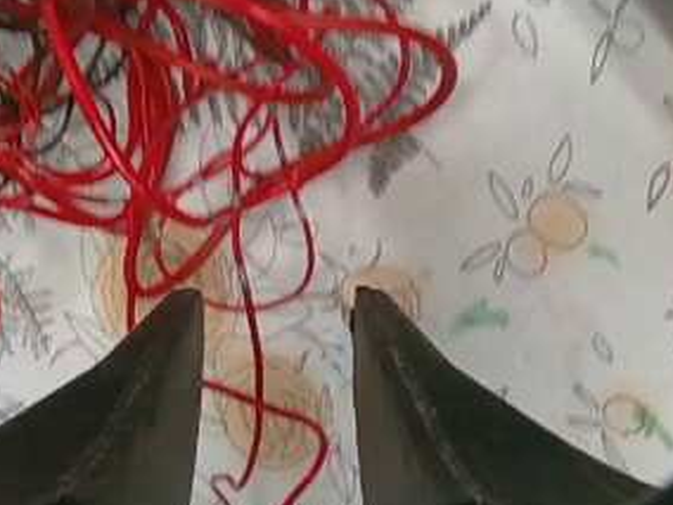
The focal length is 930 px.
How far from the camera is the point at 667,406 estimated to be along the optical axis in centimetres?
19.9

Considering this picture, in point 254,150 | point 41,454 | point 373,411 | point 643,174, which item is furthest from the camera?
point 254,150

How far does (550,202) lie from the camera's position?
203 mm

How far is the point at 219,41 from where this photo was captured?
22.6cm

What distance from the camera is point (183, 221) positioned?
22.5 centimetres

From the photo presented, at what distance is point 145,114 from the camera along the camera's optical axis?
9.04 inches

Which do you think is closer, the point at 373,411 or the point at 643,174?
the point at 373,411

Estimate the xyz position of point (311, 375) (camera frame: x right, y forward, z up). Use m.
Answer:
(-0.006, 0.225, -0.029)

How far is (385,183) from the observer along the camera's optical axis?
21.5 centimetres

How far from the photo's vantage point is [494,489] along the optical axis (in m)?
0.074

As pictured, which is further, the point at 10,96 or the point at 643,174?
the point at 10,96

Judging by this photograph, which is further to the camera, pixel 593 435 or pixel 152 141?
pixel 152 141

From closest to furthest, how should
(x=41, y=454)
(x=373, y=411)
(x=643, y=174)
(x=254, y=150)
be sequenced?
(x=41, y=454) → (x=373, y=411) → (x=643, y=174) → (x=254, y=150)

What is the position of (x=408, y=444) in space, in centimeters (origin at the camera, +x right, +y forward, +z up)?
(0.6, 8.7, -1.7)

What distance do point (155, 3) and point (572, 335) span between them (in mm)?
125

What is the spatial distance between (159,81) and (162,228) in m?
0.037

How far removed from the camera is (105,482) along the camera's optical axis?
0.074 m

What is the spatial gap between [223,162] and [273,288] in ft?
0.108

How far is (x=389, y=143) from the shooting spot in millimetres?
214

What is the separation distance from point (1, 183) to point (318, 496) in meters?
0.118

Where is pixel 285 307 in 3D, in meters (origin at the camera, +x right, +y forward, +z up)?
(-0.013, 0.225, -0.013)

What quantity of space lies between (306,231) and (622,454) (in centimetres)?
8.5

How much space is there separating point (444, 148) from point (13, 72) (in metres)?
0.117
